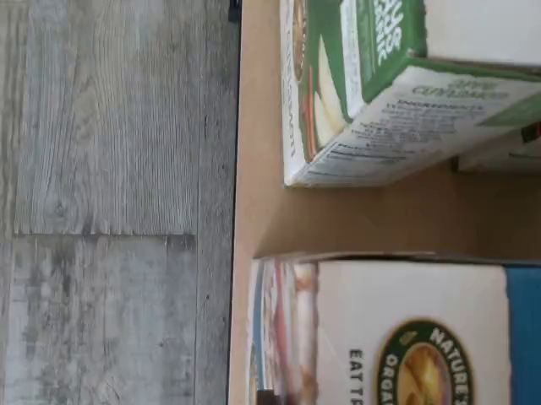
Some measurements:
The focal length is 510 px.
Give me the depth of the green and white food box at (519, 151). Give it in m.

About 0.265 meters

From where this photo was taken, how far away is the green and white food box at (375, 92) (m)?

About 0.140 meters

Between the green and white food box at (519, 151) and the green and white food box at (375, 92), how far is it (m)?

About 0.159 meters

